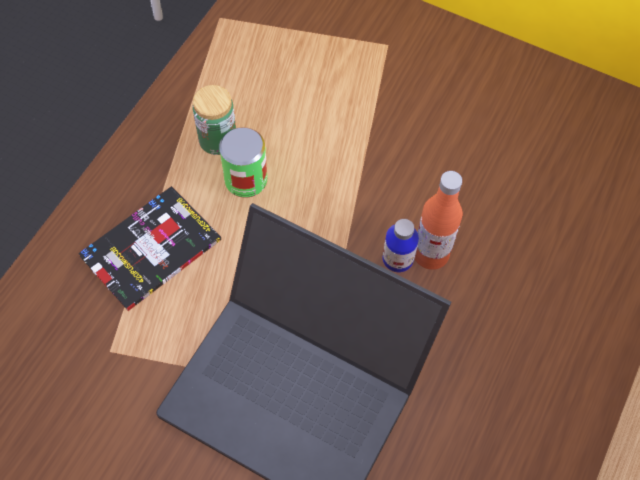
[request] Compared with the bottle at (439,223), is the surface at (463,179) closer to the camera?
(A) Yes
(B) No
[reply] (B)
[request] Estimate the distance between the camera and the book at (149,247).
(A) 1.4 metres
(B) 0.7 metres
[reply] (A)
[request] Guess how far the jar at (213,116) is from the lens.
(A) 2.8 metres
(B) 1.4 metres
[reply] (B)
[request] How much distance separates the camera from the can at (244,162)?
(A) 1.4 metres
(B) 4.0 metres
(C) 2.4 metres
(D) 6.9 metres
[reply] (A)
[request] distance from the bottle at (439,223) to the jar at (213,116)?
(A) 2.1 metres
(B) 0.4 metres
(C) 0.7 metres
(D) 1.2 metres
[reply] (B)
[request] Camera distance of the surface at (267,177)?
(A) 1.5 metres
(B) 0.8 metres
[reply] (A)
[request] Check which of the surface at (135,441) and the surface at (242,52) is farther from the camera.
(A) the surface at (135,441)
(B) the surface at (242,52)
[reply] (B)
